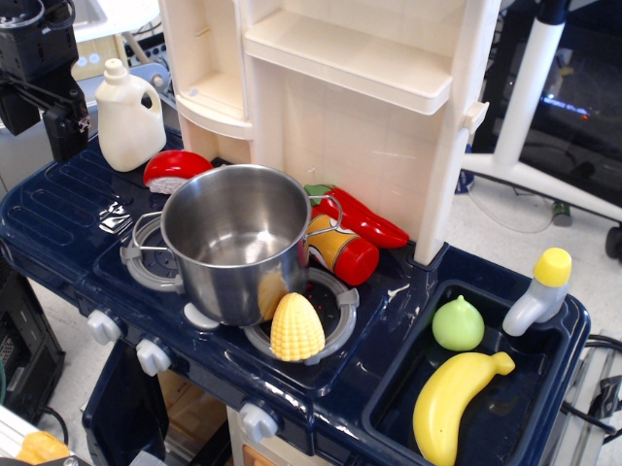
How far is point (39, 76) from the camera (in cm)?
40.8
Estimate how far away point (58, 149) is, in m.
0.431
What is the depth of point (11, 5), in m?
0.367
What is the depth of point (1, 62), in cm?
40.5
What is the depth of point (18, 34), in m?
0.378
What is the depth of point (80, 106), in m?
0.408
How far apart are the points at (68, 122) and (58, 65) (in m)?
0.041
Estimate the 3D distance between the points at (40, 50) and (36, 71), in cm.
1.4
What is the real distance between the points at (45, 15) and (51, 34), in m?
0.015
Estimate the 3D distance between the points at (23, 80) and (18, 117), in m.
0.067
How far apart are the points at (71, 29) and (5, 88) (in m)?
0.072
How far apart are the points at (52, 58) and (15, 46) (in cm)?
3.1
